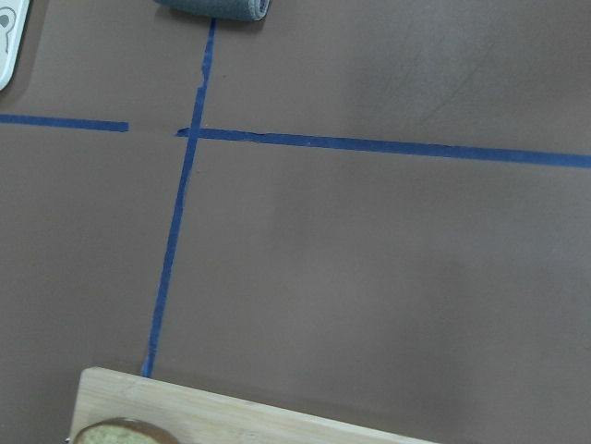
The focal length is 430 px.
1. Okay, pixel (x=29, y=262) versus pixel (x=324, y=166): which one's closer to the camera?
pixel (x=324, y=166)
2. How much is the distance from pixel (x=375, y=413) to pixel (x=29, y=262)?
It comes to 14.3in.
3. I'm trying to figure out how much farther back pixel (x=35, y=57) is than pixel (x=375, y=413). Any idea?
5.4in more distance.
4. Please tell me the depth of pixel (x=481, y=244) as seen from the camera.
About 13.2in.
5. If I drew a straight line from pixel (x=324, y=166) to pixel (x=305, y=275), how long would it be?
My estimate is 3.8in.
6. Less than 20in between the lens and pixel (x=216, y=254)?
yes
